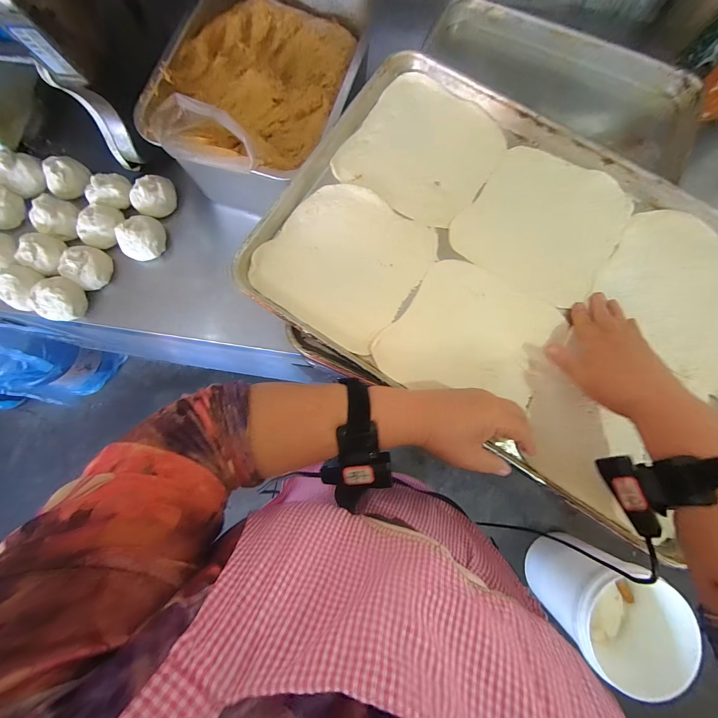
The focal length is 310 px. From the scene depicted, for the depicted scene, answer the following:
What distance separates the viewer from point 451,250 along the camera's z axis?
15.76 inches

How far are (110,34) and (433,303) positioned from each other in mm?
585

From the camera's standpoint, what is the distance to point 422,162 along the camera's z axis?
41.6cm

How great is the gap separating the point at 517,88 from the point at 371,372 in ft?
1.816

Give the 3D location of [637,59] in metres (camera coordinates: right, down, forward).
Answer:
(0.403, -0.434, 0.454)

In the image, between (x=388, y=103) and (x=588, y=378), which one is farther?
(x=388, y=103)

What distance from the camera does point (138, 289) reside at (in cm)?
56.6

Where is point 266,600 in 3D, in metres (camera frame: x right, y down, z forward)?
(-0.051, 0.134, 0.173)

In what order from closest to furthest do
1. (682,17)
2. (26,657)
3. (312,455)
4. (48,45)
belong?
(26,657) < (312,455) < (48,45) < (682,17)

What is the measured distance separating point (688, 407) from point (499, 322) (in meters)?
0.183

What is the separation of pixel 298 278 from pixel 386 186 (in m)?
0.167

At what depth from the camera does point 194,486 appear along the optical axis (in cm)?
21.0

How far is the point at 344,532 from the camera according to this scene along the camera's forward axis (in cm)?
23.8

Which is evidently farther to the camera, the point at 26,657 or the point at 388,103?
the point at 388,103

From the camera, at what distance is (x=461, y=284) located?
39.4 centimetres

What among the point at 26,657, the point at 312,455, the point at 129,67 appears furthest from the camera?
the point at 129,67

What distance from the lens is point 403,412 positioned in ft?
0.934

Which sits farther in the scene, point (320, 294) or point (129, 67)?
point (129, 67)

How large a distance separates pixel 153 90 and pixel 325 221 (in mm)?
307

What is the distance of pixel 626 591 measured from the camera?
100.2cm

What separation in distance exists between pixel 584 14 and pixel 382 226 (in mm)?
775

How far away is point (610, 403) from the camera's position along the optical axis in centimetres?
30.2

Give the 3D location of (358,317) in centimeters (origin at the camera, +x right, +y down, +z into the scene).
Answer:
(0.0, -5.1, 38.7)
